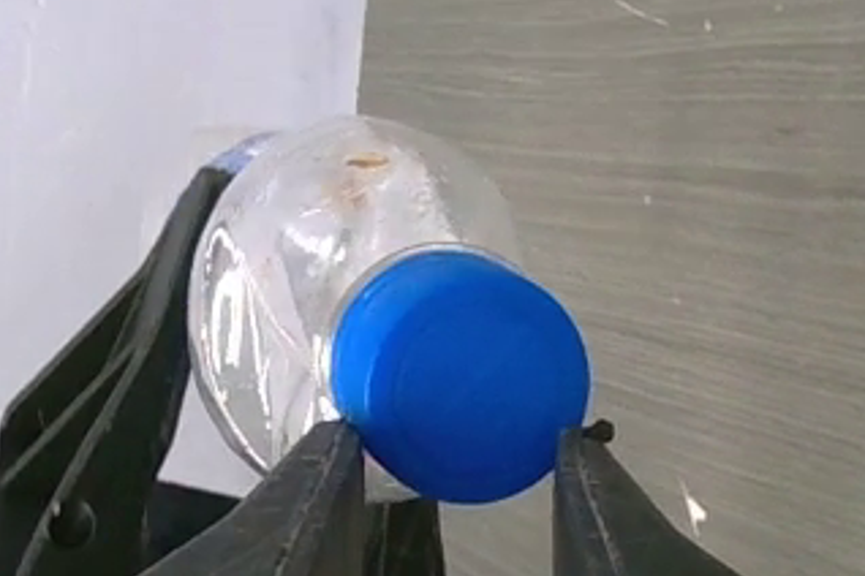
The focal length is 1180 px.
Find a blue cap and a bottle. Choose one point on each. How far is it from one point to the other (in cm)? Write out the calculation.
Blue cap: pixel (461, 379), depth: about 14.4 cm
Bottle: pixel (374, 319), depth: about 14.6 cm
Offset in the image plane: about 1.3 cm
Depth offset = 14.6 - 14.4 = 0.2 cm
Straight-line distance = sqrt(offset in the image plane^2 + depth offset^2) = sqrt(1.3^2 + 0.2^2) = 1.3 cm
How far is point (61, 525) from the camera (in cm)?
21.0
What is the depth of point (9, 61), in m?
0.666
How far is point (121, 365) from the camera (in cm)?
23.5
